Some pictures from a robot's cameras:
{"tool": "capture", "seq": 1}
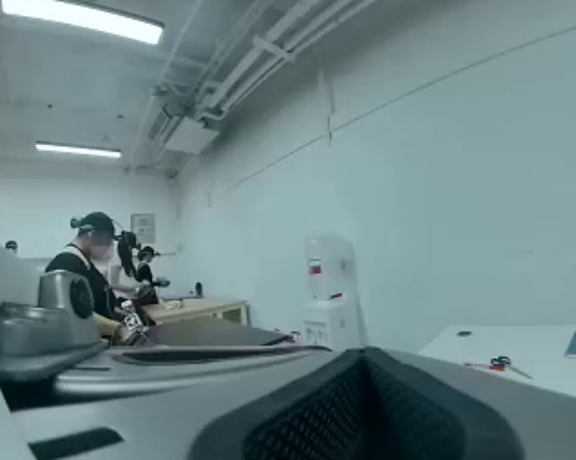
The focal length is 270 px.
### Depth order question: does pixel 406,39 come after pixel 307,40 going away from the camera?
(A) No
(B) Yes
A

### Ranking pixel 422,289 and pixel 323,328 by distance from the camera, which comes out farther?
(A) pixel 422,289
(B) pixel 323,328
B

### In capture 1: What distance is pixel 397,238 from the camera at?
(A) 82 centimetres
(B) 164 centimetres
B

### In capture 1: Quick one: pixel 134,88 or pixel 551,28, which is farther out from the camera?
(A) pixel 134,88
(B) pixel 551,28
A

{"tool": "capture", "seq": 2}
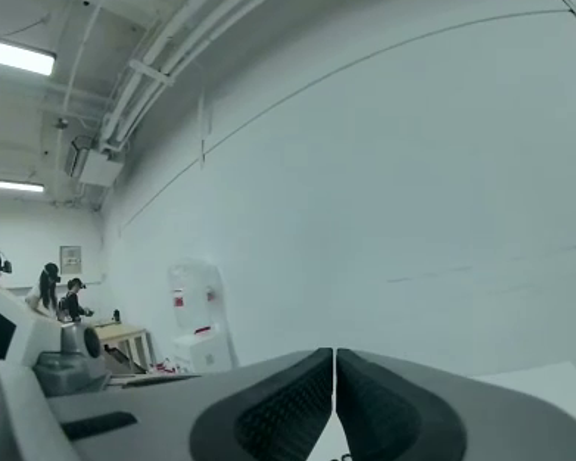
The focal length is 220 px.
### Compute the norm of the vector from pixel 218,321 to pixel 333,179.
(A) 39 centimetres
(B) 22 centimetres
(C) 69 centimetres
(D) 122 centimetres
D

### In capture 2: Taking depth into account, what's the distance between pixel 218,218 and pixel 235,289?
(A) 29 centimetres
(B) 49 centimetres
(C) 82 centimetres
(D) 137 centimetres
B

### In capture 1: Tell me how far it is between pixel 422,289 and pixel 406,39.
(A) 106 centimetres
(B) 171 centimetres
B

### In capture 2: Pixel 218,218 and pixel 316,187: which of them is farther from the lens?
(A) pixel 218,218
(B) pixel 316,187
A

